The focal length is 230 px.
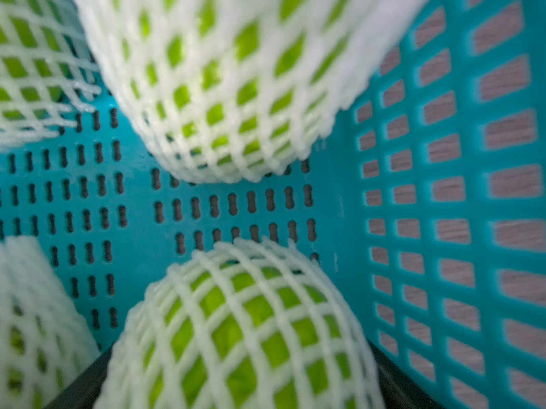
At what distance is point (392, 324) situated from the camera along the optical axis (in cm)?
10.0

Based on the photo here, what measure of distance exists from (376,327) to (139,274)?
0.109 m

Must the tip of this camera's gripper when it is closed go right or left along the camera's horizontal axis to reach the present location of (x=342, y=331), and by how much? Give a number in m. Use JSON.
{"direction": "right", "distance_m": 0.032}

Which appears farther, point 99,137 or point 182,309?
point 99,137

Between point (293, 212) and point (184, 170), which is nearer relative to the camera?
point (184, 170)

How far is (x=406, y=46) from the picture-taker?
0.075m

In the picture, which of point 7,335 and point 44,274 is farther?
point 44,274

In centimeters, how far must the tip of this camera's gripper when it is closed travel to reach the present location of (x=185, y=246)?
4.7

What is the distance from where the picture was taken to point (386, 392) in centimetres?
7.5

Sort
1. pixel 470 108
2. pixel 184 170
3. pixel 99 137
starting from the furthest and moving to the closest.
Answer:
1. pixel 99 137
2. pixel 184 170
3. pixel 470 108

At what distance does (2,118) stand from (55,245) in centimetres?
5.8

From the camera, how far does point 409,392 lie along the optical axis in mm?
67

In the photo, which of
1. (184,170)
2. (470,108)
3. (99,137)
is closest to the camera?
(470,108)

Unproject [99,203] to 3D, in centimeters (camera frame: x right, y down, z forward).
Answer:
(-8.6, -0.1, 10.3)

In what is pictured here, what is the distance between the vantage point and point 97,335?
101 mm

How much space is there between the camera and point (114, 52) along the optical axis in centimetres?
5.1

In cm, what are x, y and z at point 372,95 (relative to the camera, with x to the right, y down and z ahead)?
(3.6, -3.7, 9.0)

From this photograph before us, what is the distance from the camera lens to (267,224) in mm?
109

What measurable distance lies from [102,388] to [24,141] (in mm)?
101

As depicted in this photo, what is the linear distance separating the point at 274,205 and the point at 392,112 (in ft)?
0.187

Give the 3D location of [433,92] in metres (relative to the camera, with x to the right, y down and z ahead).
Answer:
(0.043, -0.028, 0.068)

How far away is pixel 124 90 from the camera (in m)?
0.057

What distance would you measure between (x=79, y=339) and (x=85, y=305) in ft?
0.048

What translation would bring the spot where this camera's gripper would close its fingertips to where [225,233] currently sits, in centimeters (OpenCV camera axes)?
(-1.2, -3.8, 1.3)

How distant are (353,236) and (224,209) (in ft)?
0.197

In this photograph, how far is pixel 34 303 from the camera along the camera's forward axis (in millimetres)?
82
